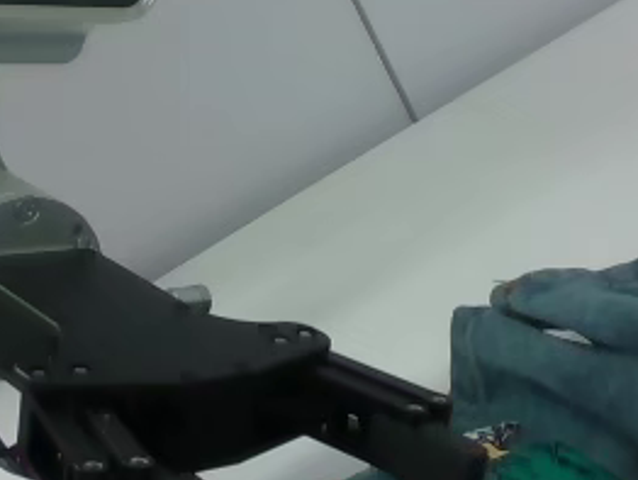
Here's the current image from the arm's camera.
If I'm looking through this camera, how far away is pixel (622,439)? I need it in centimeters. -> Somewhere near 44.7 centimeters.
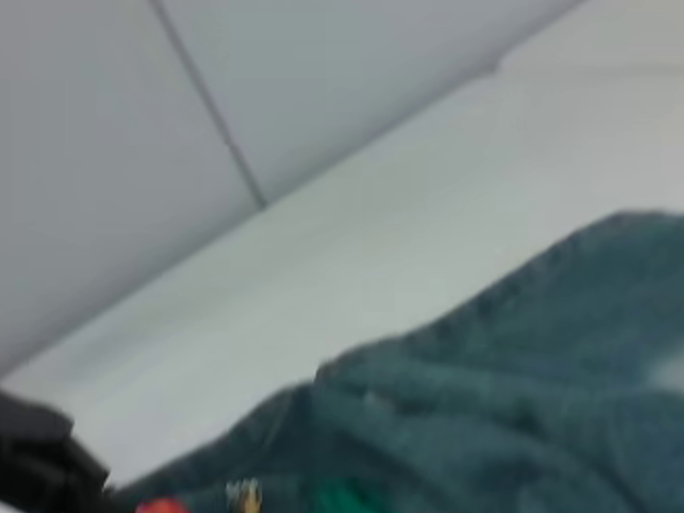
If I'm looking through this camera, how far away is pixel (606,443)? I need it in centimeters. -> Somewhere near 40.0 centimeters.
